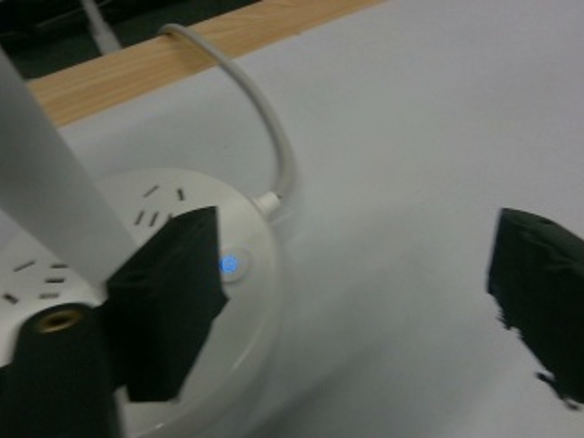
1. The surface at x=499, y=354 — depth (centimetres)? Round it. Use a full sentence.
The surface at x=499, y=354 is at a depth of 16 cm.
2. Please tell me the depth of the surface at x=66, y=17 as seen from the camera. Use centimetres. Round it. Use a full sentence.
Seen from the camera, the surface at x=66, y=17 lies at a depth of 138 cm.
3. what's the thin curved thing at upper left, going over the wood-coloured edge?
a pale cable
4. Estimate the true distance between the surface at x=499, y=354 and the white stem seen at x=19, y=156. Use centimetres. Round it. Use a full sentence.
The white stem seen at x=19, y=156 lies at a distance from the surface at x=499, y=354 of about 17 cm.
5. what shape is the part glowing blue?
It's round.
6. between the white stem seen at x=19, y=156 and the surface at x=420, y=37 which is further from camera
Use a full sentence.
Comparing the surface at x=420, y=37 and the white stem seen at x=19, y=156, the more distant object is the surface at x=420, y=37.
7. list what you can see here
A white socket base with an upright post and a lit blue button, a pale cable, a white tabletop, a wood-coloured edge and black gripper fingers.
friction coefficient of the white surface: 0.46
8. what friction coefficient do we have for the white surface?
The white surface's friction coefficient is 0.46.
